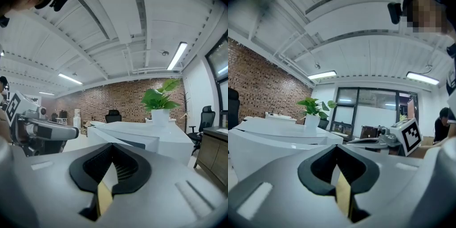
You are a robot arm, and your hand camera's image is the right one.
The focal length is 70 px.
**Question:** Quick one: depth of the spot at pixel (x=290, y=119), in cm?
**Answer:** 202.5cm.

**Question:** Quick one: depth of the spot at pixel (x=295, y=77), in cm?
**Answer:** 225.4cm.

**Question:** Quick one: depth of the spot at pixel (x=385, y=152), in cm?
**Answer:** 12.8cm.

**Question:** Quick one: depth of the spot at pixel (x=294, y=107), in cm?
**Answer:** 246.3cm.

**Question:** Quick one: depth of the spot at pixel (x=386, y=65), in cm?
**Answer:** 157.4cm.

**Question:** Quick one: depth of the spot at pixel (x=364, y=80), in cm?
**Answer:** 230.8cm.

